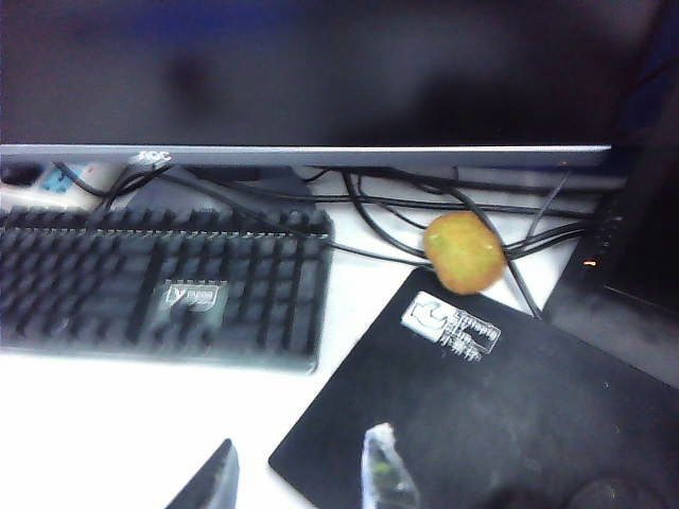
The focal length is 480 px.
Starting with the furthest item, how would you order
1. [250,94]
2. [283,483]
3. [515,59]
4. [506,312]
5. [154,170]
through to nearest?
[154,170], [506,312], [283,483], [250,94], [515,59]

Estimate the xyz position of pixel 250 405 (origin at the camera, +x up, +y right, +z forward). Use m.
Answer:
(-0.119, -0.074, 0.376)

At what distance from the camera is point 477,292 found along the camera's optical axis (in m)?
0.395

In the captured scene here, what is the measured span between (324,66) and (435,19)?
6.8 centimetres

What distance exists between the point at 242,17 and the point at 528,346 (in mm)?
306

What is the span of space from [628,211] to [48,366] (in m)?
0.461

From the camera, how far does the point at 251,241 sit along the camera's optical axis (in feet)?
1.353

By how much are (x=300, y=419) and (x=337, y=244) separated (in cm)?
16.0

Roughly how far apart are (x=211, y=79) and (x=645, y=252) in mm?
306

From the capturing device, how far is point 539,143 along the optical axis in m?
0.320

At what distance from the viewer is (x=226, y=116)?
0.321 m

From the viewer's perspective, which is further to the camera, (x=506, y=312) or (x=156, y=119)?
(x=506, y=312)

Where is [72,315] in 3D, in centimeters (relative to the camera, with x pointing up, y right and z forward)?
(-5.1, -22.2, 39.4)

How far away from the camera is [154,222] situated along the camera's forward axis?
1.435 ft

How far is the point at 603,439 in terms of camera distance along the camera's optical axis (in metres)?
0.333

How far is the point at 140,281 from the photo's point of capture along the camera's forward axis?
15.95 inches

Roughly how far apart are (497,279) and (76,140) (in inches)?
13.20

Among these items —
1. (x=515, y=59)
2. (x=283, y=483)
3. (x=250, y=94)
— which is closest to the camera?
(x=515, y=59)

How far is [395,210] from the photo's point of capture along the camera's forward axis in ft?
1.548

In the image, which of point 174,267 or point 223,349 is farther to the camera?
point 174,267

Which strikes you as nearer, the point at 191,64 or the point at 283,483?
the point at 191,64

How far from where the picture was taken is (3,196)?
49.2 cm

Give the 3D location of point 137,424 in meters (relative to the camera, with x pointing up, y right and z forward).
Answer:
(-0.133, -0.161, 0.375)
